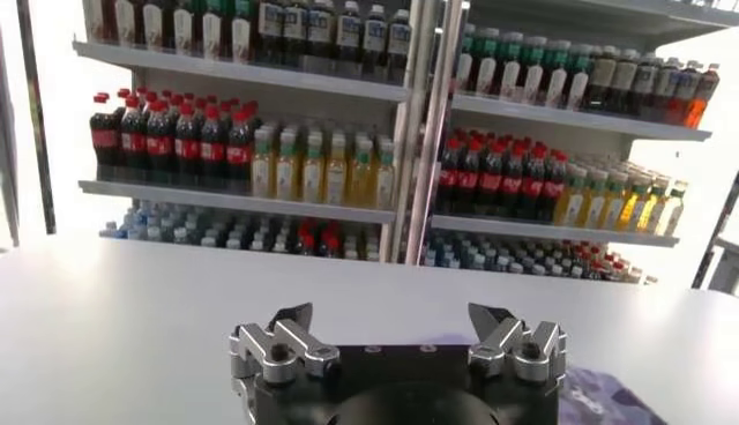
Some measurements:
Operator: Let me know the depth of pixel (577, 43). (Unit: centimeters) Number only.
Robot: 137
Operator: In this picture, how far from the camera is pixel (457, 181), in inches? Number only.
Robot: 46
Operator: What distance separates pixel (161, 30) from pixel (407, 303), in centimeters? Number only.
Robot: 98
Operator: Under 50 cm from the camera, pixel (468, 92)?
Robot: No.
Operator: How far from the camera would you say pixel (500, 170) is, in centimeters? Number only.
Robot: 118
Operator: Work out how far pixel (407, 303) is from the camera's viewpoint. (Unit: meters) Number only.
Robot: 0.52
